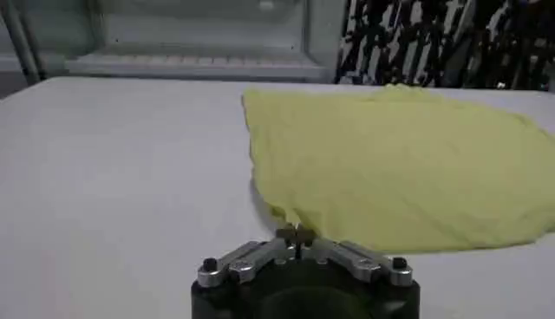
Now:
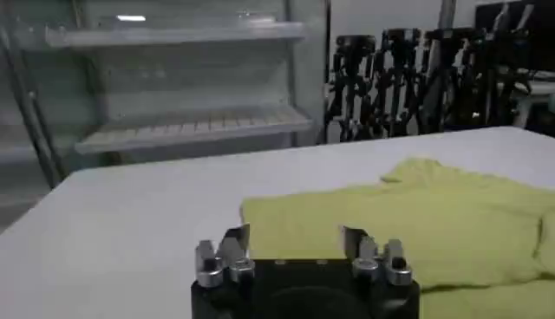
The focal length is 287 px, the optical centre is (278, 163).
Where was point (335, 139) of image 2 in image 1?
hidden
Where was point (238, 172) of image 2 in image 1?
[234, 97]
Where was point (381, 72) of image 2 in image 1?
[405, 25]
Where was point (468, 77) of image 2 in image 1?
[502, 43]
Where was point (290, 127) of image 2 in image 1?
[300, 72]
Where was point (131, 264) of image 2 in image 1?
[94, 164]
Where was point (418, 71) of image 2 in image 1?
[446, 31]
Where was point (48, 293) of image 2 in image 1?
out of view
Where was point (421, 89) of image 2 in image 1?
[446, 53]
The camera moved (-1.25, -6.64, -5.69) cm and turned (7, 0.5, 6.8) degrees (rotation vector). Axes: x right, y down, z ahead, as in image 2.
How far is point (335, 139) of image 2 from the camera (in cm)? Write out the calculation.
Match in image 1: hidden, so can't triangulate
Depth by eye ≈ 148.4 cm
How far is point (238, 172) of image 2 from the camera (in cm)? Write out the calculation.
Match in image 1: (234, 97)
Lens distortion: small
Corrected for the turn = (234, 97) rotated by (-7, -0.5, -6.8) degrees = (227, 139)
Disparity in y = 139 - 172 = -33 px
Pixels from centre = 139 - 163 = -24 px
Depth = (focal length × move down - pixels from centre × move ahead) / disparity = (287 × (-6.64) - (-24) × (-5.69)) / (-33) = (-1905.68 - 136.56) / (-33) = -2042.24 / (-33) = 61.9 cm
